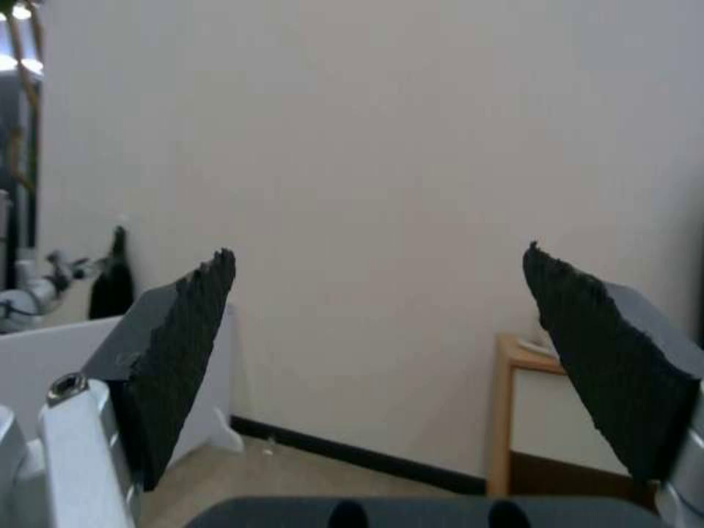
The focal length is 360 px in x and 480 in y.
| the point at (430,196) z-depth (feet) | 4 |
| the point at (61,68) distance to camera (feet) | 6 |
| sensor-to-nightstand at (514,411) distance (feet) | 3 |
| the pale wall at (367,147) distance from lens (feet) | 4 |
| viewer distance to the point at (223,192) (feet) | 5 |
